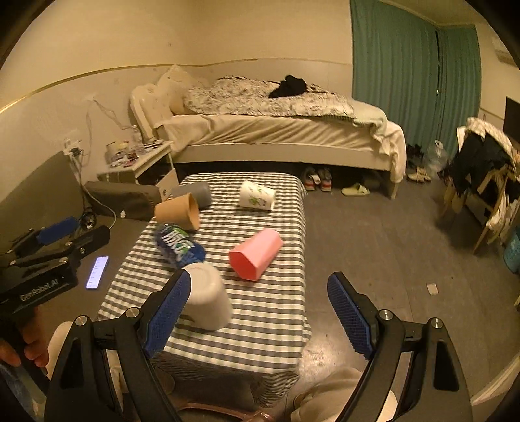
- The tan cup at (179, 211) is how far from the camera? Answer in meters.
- It's about 0.405 m away.
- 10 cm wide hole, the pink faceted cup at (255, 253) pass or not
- Yep
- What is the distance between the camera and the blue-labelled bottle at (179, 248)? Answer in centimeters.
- Somewhere near 32.6 cm.
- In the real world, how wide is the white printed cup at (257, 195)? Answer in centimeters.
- I'd estimate 6.0 cm.
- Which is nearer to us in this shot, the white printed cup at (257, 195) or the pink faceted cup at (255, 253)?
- The closer one is the pink faceted cup.
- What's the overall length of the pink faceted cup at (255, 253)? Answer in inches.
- It's about 4.1 in long.
